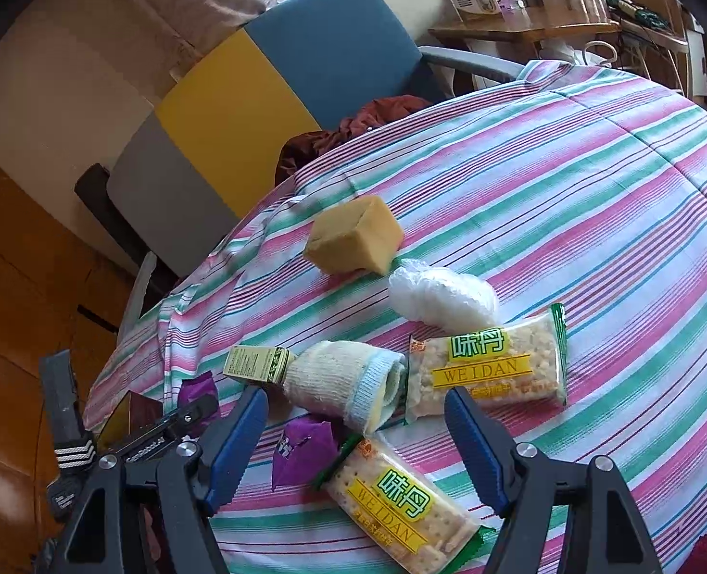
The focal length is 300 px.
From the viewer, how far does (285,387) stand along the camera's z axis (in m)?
0.19

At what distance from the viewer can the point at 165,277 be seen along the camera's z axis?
1.00 metres

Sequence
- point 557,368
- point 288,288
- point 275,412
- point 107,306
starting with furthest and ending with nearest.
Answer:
point 107,306 > point 288,288 > point 275,412 > point 557,368

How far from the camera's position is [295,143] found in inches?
21.82

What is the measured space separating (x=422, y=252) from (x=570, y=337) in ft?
0.46

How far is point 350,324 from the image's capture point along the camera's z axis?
24.5 cm

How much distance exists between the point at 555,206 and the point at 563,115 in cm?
17.6

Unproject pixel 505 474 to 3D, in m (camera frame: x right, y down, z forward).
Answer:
(0.040, 0.048, 0.058)

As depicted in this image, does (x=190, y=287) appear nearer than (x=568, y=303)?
No

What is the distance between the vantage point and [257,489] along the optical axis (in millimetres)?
192

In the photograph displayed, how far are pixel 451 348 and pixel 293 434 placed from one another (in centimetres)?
10.8

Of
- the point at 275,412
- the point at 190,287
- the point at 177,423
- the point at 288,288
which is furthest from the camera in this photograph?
the point at 190,287

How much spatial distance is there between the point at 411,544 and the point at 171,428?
0.537ft

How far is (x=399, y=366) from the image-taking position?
6.90 inches

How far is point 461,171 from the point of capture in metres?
0.28

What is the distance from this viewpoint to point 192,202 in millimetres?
839

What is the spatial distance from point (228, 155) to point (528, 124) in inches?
30.96

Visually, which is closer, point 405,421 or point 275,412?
point 405,421

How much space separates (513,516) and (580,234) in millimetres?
216

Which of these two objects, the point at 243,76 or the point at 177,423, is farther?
the point at 243,76

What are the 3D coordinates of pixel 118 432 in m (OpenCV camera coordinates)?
(-0.393, 0.232, 0.328)

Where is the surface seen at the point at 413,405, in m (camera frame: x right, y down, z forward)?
(0.036, 0.071, 0.165)

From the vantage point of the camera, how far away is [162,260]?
0.96 m
